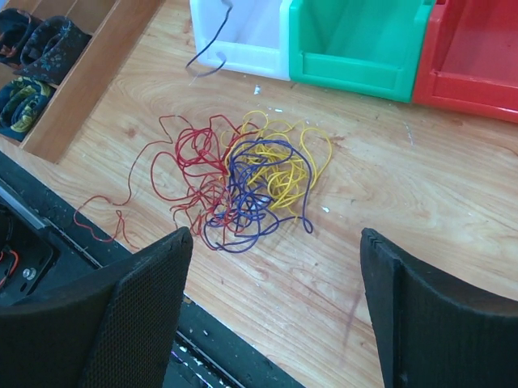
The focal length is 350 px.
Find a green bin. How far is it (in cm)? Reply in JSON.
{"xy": [357, 36], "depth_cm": 37.3}
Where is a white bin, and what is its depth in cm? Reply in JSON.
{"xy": [249, 56], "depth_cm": 36.1}
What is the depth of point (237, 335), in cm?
31.0
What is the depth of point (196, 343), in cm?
33.8
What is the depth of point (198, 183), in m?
0.378
